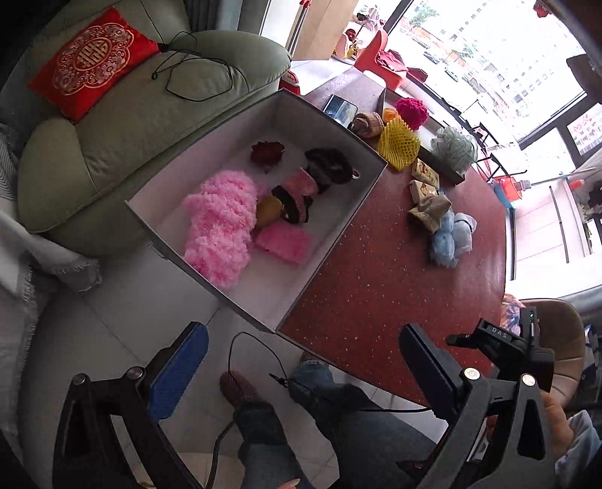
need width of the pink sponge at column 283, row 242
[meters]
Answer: 0.050m wide.
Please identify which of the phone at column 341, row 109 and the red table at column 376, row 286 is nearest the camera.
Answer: the red table
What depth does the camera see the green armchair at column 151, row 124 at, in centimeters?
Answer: About 42.7cm.
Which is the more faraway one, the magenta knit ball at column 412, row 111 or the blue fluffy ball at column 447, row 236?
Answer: Looks like the magenta knit ball.
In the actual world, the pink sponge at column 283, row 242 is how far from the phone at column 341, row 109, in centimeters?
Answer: It's about 37.1cm.
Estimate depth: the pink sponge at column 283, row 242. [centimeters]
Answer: The depth is 31.0cm.
